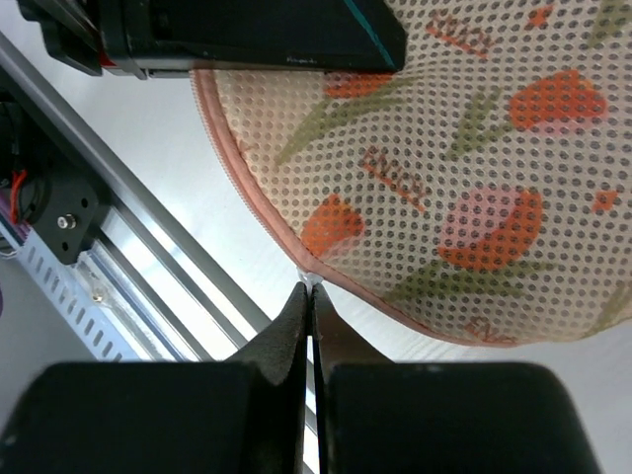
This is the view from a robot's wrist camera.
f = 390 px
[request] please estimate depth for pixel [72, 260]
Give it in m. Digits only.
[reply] 0.268
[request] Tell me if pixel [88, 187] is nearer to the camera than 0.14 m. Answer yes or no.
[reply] no
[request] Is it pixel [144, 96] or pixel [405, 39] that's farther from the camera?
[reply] pixel [144, 96]
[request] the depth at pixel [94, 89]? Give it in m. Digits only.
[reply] 0.242
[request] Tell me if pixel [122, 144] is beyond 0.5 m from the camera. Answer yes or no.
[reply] no
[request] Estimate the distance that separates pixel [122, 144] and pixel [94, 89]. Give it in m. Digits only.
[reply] 0.041
